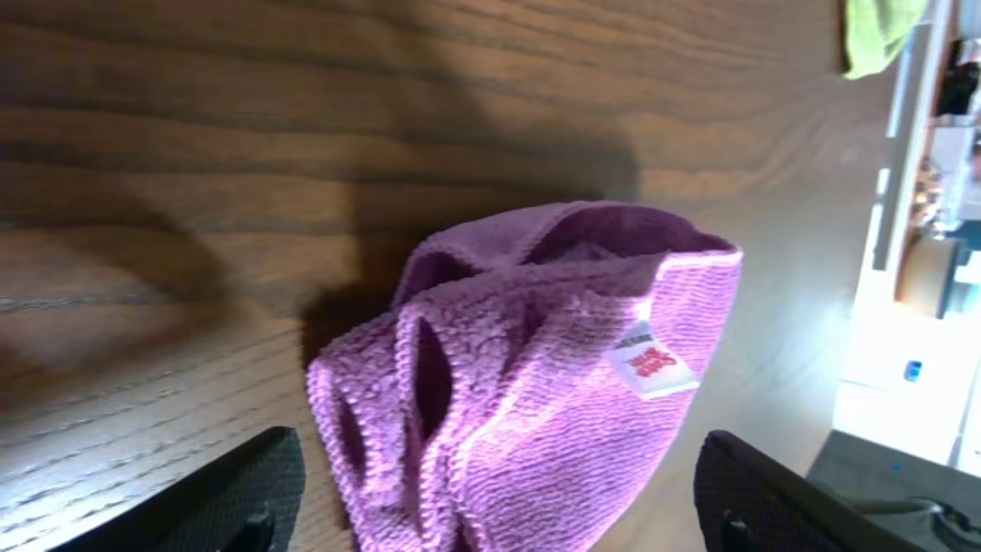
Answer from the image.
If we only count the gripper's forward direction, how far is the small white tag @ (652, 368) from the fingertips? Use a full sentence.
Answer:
To be level with the small white tag @ (652, 368), the gripper must still advance 3.6 centimetres.
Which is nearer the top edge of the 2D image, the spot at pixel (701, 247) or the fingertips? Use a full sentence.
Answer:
The spot at pixel (701, 247) is nearer the top of the 2D image than the fingertips.
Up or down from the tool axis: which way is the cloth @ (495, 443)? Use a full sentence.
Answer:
For pointing at the cloth @ (495, 443), the required vertical shift in the tool frame is down.
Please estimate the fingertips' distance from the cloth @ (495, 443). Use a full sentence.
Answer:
Right now, the cloth @ (495, 443) is 3.8 centimetres from the gripper tips.
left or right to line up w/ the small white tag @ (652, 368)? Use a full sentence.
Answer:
In this image, the small white tag @ (652, 368) sits on the gripper's right.
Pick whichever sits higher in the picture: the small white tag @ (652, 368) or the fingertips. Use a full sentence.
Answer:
The small white tag @ (652, 368) is higher in the picture.
